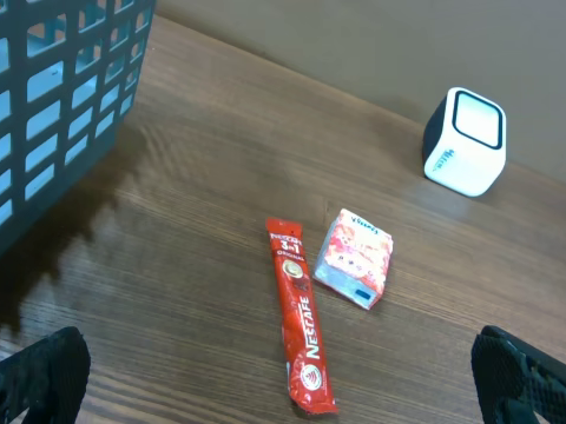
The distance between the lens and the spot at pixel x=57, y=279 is 0.240 meters.
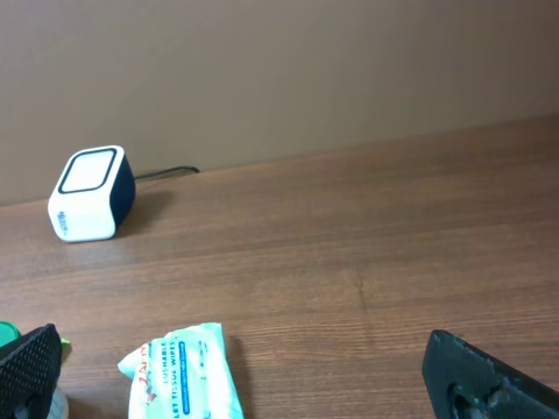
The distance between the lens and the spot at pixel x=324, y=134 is 0.601 meters.
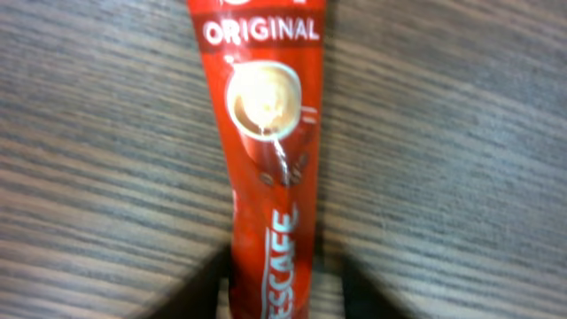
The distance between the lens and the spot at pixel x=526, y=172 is 0.084 meters.
